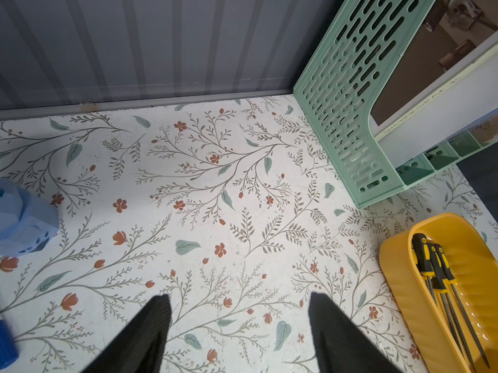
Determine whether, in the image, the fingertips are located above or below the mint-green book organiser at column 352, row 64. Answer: below
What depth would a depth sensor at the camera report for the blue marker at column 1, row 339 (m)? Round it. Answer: ~0.19 m
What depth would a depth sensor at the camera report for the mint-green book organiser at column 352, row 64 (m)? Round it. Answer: ~0.31 m
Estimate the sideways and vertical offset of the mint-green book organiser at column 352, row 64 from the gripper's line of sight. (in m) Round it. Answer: right: 0.17 m, then up: 0.10 m
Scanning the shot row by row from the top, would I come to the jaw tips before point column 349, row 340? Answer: yes
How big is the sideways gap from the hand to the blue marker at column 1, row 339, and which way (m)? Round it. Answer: left: 0.21 m
